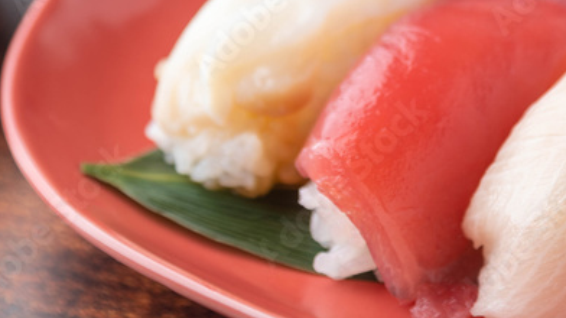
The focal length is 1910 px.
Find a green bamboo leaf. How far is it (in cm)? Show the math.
Pixel: (215, 210)
Edge pixels: (85, 164), (319, 247)
Apparent span = √((319 − 85)² + (247 − 164)²) = 248 px
True span ≈ 4.1 cm
Distance from the camera = focal length × true span ÷ apparent span = 1910 × 4.1 ÷ 248 = 31.6 cm
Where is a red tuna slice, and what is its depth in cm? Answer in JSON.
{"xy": [442, 129], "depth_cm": 30.5}
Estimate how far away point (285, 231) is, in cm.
31.3
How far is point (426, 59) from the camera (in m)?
0.309
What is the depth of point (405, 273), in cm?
29.8
